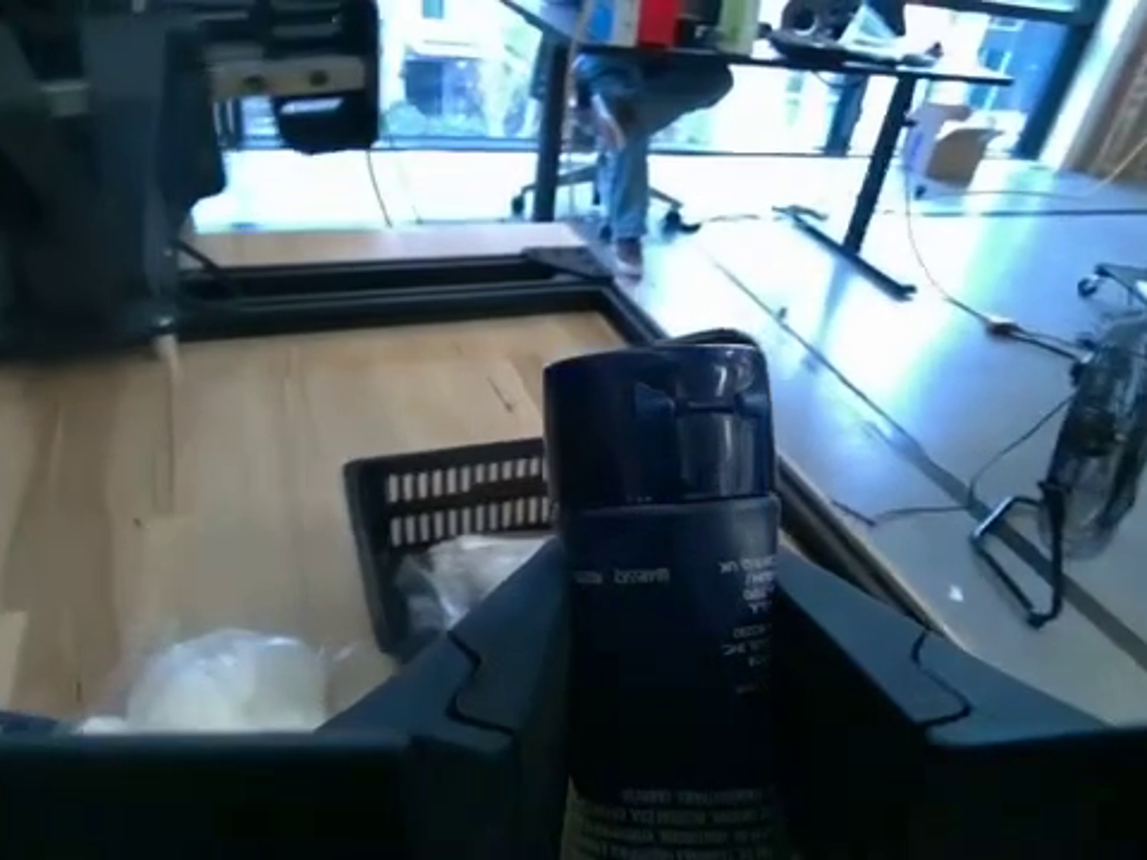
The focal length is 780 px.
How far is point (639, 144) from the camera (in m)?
2.54
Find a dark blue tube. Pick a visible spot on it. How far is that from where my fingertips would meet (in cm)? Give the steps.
Where the fingertips would meet: at (671, 561), depth ≈ 10.9 cm
Dark blue tube: at (658, 414), depth ≈ 8.4 cm
Ahead = object depth − fingertip depth = 8.4 − 10.9 = -2.5 cm
Right of the fingertips ≈ -0.4 cm
Down from the fingertips ≈ -2.0 cm
Straight-line distance = √(ahead² + right² + down²) = √((-2.5)² + (-0.4)² + (-2.0)²) = 3.2 cm
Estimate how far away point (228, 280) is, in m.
0.54
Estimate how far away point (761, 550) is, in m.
0.09
